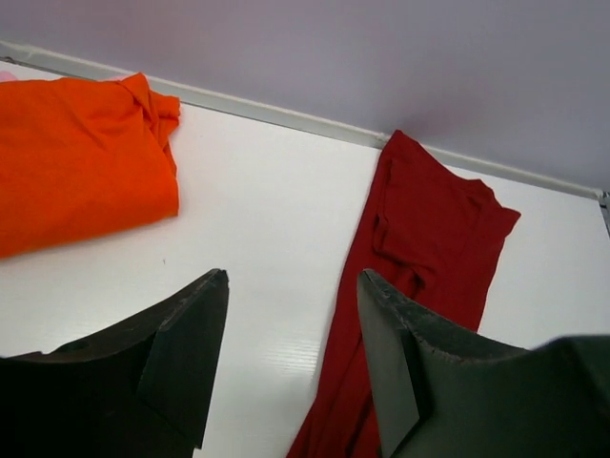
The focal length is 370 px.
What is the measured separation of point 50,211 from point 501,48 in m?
0.573

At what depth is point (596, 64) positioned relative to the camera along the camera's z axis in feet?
1.631

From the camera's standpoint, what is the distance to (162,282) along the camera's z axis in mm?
444

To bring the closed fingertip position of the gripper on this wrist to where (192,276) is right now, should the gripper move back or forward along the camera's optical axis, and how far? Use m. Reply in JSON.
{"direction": "forward", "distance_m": 0.308}

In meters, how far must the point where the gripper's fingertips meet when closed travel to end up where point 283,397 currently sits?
0.338

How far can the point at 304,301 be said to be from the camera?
0.490 metres

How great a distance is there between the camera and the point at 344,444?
0.426m

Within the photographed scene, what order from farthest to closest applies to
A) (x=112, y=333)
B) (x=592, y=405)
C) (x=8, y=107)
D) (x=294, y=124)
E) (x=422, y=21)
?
(x=294, y=124)
(x=422, y=21)
(x=8, y=107)
(x=112, y=333)
(x=592, y=405)

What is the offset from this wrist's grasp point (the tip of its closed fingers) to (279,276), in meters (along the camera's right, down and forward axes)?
(-0.031, 0.039, 0.342)

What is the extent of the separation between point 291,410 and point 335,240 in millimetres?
230

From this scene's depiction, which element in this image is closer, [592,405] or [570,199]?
[592,405]

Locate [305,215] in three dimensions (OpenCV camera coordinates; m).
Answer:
(-0.003, -0.028, 0.538)

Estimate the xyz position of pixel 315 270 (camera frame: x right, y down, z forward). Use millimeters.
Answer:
(11, 49, 511)

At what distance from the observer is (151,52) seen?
513 millimetres

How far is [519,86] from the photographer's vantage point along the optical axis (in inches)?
21.24

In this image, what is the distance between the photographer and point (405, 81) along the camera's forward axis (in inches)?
21.31

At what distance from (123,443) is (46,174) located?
0.415 metres

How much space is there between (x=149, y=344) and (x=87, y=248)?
0.419 metres

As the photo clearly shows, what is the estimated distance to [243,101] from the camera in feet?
1.909

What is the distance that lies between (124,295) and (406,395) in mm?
419

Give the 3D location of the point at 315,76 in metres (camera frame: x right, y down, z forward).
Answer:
(0.012, -0.229, 0.541)

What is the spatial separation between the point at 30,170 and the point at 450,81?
543 millimetres

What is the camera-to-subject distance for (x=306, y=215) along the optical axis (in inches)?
21.21

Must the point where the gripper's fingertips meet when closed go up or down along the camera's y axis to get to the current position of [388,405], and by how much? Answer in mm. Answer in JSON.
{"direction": "down", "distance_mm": 27}

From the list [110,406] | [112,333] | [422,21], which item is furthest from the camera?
[422,21]

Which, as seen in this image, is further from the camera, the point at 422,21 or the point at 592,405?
the point at 422,21
